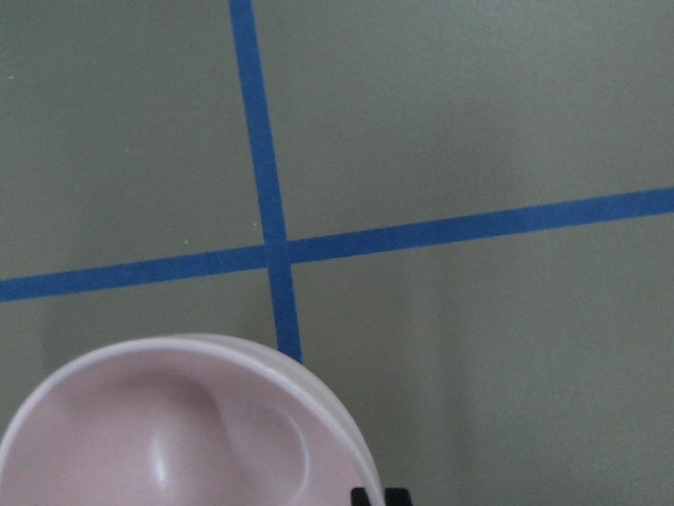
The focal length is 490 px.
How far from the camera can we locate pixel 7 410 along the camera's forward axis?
0.725 ft

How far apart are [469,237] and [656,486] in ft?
0.41

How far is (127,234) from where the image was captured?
0.21m

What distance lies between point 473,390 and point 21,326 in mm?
202

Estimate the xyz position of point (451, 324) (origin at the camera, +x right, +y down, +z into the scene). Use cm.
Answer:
(4.7, 3.0, 20.2)

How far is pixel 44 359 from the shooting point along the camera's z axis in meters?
0.22

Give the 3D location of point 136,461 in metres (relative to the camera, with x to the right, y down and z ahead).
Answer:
(-0.079, 0.083, 0.192)

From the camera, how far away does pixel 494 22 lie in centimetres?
19.8

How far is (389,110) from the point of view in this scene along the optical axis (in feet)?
0.67

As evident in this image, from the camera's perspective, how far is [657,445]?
0.639ft

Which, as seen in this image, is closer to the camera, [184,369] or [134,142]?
[184,369]

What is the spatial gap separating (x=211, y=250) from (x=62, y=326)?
7.7 cm

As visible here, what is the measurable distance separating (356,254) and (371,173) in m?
0.04

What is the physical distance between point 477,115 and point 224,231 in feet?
0.38

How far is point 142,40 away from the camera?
212 millimetres

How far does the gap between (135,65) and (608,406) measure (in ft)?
0.81

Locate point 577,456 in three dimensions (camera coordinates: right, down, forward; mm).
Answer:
(98, 84, 198)

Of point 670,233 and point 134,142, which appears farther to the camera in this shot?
point 134,142

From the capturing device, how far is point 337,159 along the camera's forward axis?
205mm

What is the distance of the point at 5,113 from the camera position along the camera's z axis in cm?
21.9
